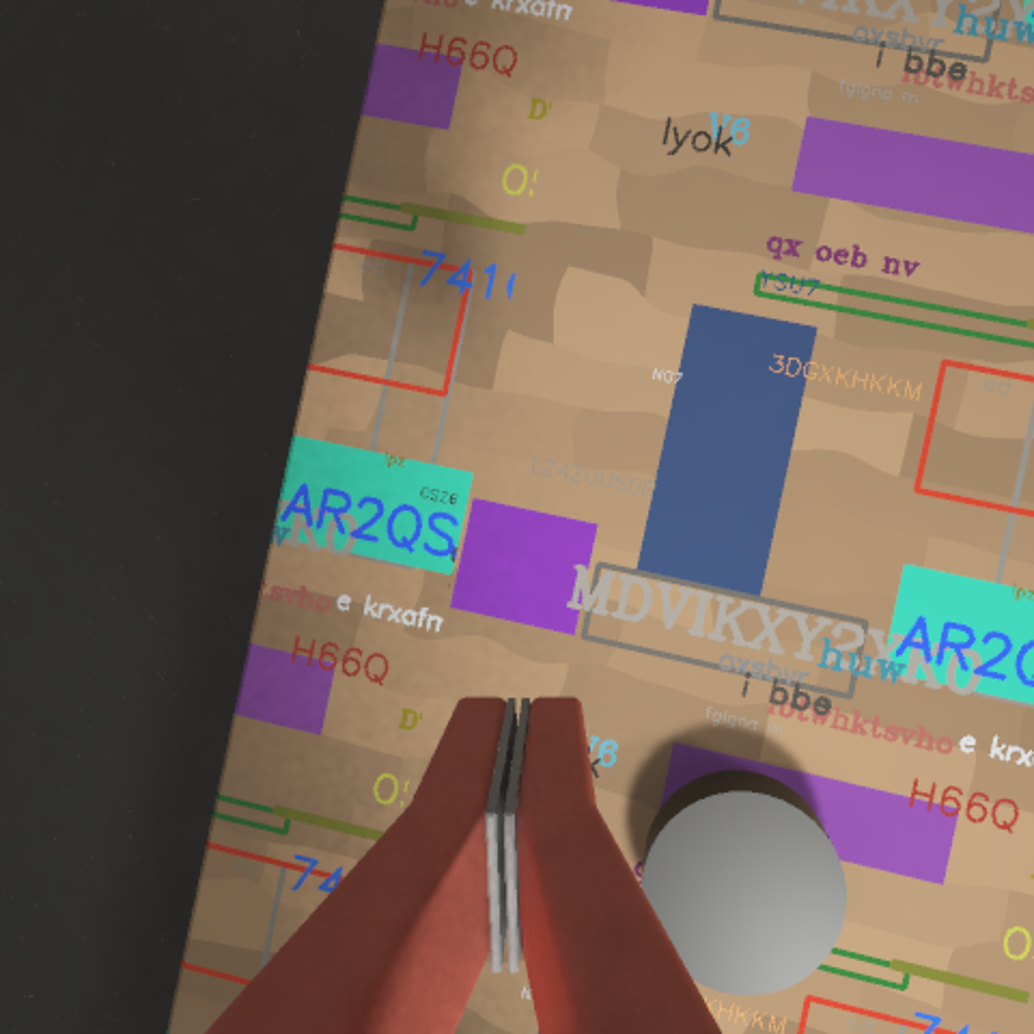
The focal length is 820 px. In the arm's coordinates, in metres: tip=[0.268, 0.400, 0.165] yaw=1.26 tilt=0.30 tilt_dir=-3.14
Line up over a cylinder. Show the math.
Cylinder: at (744, 882)
Spot straight below the gripper: (595, 643)
Gap right in the picture: about 0.043 m
Gap up in the picture: about -0.063 m
Picture right, in the arm's axes = (cos(yaw), sin(yaw)) = (cos(1.26), sin(1.26)) = (0.306, 0.952)
Picture up, in the arm's axes = (-sin(yaw), cos(yaw)) = (-0.952, 0.306)
Move = gap right * picture right + gap up * picture up = 0.043 * (0.306, 0.952) + (-0.063) * (-0.952, 0.306) = (0.073, 0.022) m
New position = tip + move = (0.268, 0.400) + (0.073, 0.022) = (0.341, 0.422) m
Distance to move = sqrt(0.073^2 + 0.022^2) = 0.076 m
Lined up already (within 0.02 m)? 0.076 >= 0.02, so no
